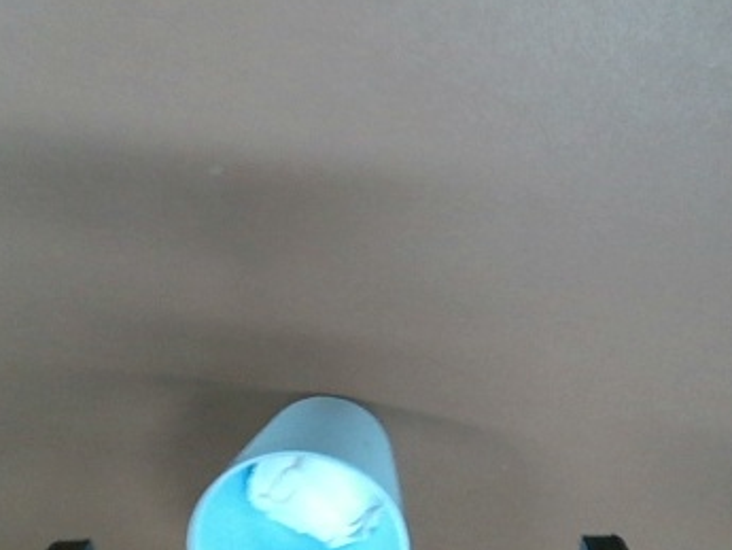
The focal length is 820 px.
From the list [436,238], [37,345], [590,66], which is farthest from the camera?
[37,345]

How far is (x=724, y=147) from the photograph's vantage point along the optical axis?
1.053ft

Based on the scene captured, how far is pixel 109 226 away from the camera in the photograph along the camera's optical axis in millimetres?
350

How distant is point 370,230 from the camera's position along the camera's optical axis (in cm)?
34.1

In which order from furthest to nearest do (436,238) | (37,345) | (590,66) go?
1. (37,345)
2. (436,238)
3. (590,66)

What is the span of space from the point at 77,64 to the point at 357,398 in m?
0.18

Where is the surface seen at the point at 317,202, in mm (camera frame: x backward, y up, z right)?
(-341, 30, -20)

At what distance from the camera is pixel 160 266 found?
0.35 m

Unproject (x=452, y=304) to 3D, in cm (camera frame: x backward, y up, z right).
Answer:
(-34.5, -1.2, 3.7)

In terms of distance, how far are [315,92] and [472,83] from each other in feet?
0.21

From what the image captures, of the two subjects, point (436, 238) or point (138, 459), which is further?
point (138, 459)

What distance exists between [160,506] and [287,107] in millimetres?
189

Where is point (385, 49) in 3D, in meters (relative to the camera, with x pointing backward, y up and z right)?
(-0.324, 0.090, 0.008)

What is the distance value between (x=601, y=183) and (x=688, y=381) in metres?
0.09

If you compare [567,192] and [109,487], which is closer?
[567,192]

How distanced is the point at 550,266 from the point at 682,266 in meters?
0.05

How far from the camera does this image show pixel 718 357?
0.34 metres

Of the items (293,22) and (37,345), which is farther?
(37,345)

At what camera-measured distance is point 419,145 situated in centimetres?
33.1

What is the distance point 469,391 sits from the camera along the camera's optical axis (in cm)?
35.3

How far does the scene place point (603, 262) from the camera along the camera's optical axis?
33.6 centimetres

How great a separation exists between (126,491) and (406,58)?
0.23m

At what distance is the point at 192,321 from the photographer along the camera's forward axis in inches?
14.05
